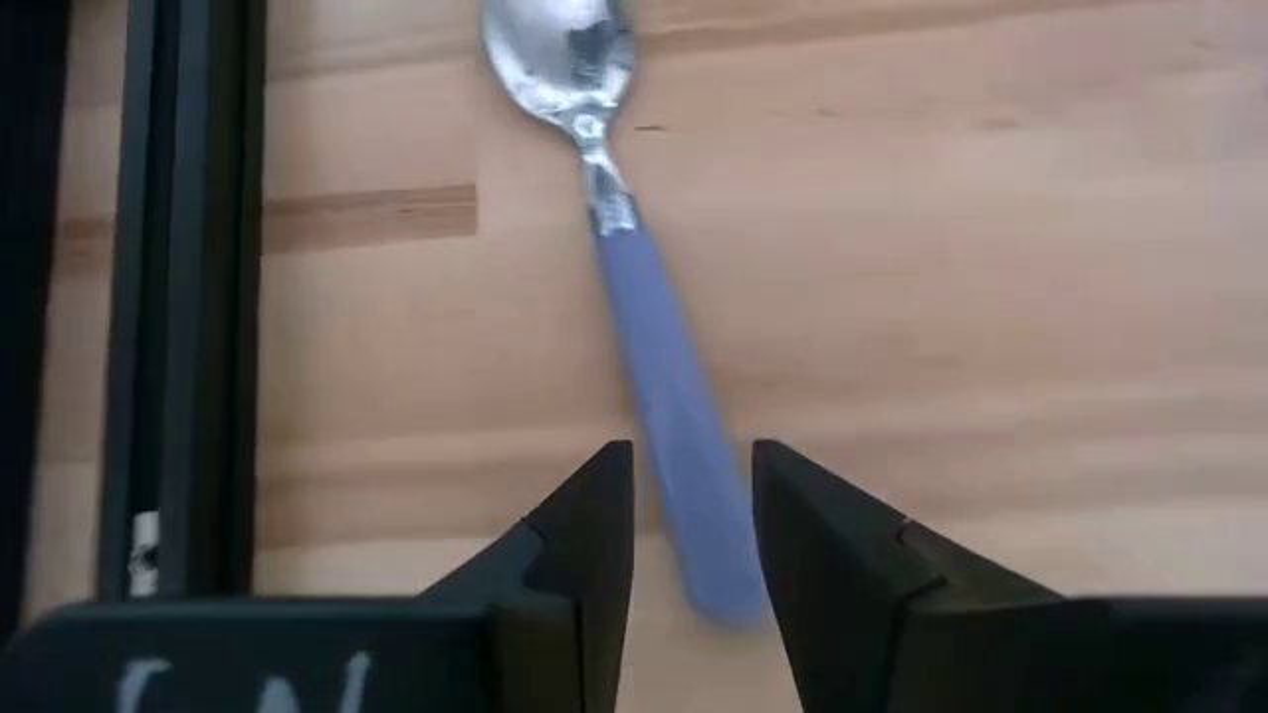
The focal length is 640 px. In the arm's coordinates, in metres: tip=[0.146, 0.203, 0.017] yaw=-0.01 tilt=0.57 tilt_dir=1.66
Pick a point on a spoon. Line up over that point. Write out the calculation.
Spoon: pixel (638, 319)
Going straight down, the gripper lands at: (696, 481)
Offset right in the picture ≈ -0.011 m
Offset up in the picture ≈ 0.035 m
Picture right, in the arm's axes = (cos(yaw), sin(yaw)) = (cos(-0.01), sin(-0.01)) = (1.000, -0.010)
Picture up, in the arm's axes = (-sin(yaw), cos(yaw)) = (0.010, 1.000)
Move = offset right × picture right + offset up × picture up = -0.011 × (1.000, -0.010) + 0.035 × (0.010, 1.000) = (-0.011, 0.035) m
Target = tip + move = (0.146, 0.203) + (-0.011, 0.035) = (0.135, 0.238) m
Length of the move = √((-0.011)² + 0.035²) = 0.037 m
Lined up before moving (within 0.02 m)? 0.037 ≥ 0.02, so no
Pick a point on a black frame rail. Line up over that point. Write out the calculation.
Black frame rail: pixel (189, 280)
Going straight down, the gripper lands at: (696, 481)
Offset right in the picture ≈ -0.112 m
Offset up in the picture ≈ 0.044 m
Picture right, in the arm's axes = (cos(yaw), sin(yaw)) = (cos(-0.01), sin(-0.01)) = (1.000, -0.010)
Picture up, in the arm's axes = (-sin(yaw), cos(yaw)) = (0.010, 1.000)
Move = offset right × picture right + offset up × picture up = -0.112 × (1.000, -0.010) + 0.044 × (0.010, 1.000) = (-0.112, 0.045) m
Target = tip + move = (0.146, 0.203) + (-0.112, 0.045) = (0.034, 0.248) m
Length of the move = √((-0.112)² + 0.045²) = 0.121 m
Lined up before moving (within 0.02 m)? 0.121 ≥ 0.02, so no
